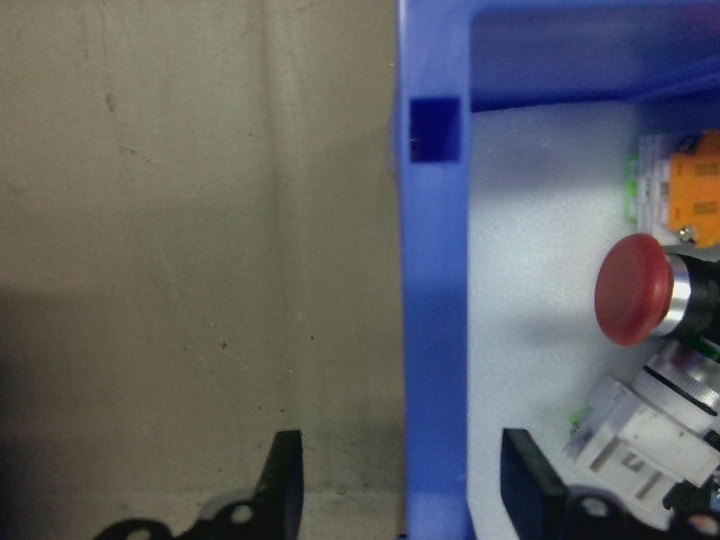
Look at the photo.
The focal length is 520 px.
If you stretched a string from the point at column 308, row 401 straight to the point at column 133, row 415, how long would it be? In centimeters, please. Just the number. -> 8.4
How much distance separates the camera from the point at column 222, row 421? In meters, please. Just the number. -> 0.245
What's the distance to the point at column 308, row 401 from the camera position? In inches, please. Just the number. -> 9.5
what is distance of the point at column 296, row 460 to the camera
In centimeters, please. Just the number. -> 13.8
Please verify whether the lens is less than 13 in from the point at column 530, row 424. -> yes
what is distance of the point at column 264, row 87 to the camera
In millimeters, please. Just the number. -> 214
